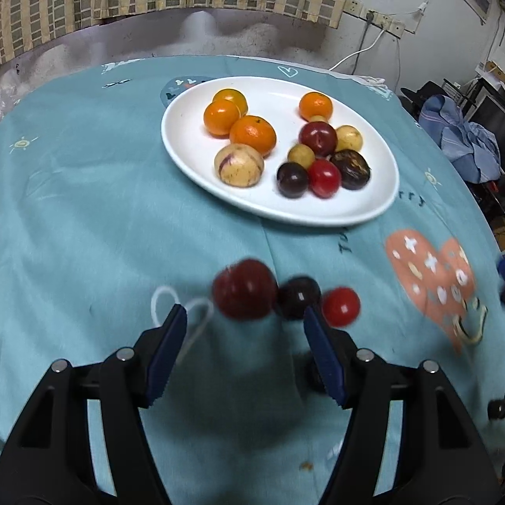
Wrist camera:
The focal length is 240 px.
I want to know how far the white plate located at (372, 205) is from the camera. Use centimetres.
Estimated at 18.9 cm.
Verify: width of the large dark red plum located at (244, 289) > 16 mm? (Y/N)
Y
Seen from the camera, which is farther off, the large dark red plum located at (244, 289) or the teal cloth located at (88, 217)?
The teal cloth is farther.
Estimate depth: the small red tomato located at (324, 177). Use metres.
0.190 m or so.
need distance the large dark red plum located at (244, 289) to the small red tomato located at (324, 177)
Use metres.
Just about 0.123 m.
